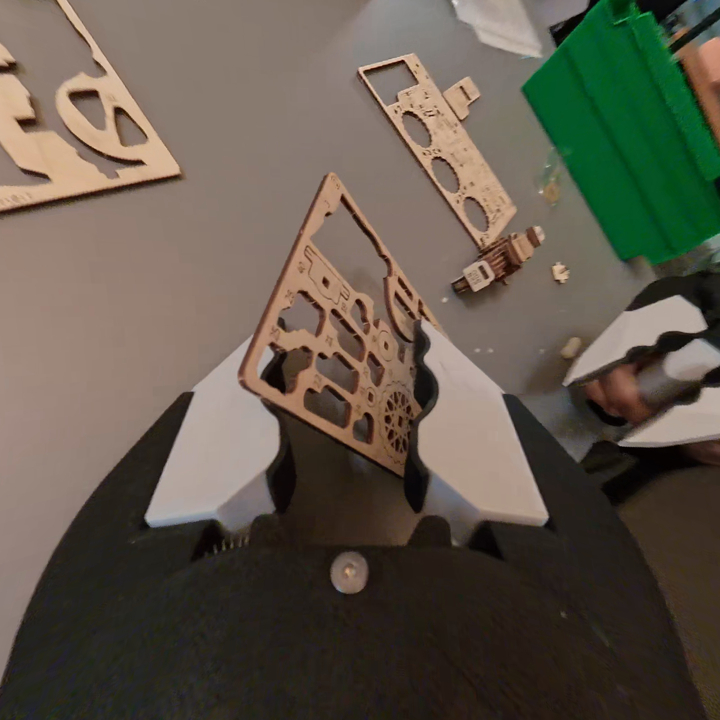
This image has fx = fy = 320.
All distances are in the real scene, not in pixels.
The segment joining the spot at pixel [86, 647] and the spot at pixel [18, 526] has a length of 3.4 inches.
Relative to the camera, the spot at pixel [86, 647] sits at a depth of 1.8 inches.
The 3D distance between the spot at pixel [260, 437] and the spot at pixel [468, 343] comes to 7.5 inches.
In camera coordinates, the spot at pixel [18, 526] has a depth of 3.9 inches.
